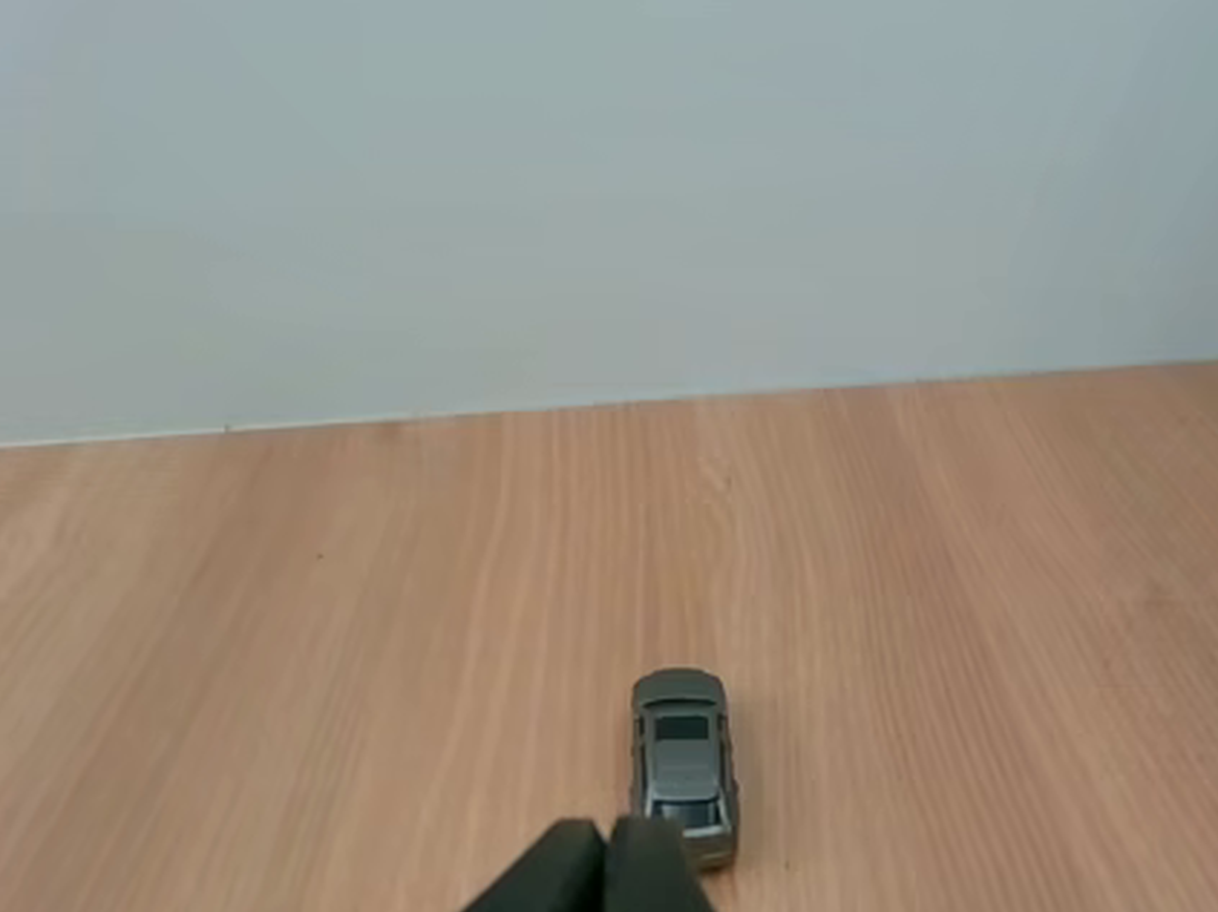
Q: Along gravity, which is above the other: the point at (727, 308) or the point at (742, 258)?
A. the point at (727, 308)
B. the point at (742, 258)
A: B.
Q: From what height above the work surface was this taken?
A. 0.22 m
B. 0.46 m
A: A.
